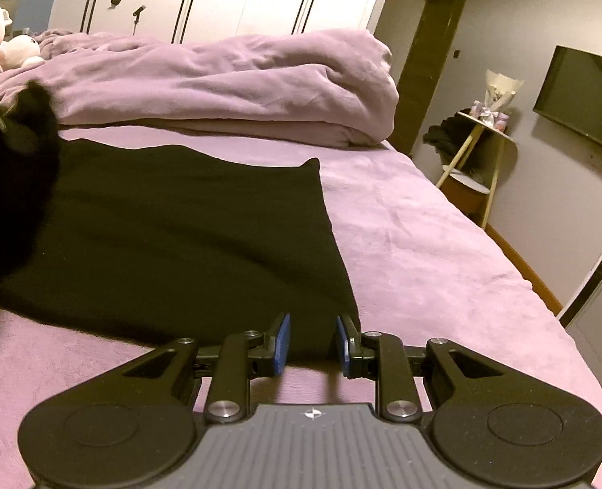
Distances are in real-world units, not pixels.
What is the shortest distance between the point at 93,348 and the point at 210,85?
50.5 centimetres

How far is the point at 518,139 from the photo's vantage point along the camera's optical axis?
1.52 m

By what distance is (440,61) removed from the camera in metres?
2.41

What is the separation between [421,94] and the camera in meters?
2.69

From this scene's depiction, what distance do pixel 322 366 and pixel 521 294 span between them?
282 mm

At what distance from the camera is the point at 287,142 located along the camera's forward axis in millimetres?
530

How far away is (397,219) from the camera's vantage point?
13.85 inches

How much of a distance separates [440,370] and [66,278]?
190 mm

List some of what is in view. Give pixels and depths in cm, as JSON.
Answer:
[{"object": "bed", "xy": [410, 234], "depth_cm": 33.1}]

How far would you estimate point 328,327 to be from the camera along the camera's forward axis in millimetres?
160

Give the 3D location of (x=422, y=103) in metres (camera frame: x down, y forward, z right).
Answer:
(-1.457, 2.669, 1.232)

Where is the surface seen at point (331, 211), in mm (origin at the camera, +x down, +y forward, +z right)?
(-36, 326, 33)

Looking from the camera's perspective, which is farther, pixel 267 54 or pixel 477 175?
pixel 477 175

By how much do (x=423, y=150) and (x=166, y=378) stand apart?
227.1cm

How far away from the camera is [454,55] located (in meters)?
2.19

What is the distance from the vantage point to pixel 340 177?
0.40 m

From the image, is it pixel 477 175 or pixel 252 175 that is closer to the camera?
pixel 252 175

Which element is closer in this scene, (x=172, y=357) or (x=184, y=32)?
(x=172, y=357)
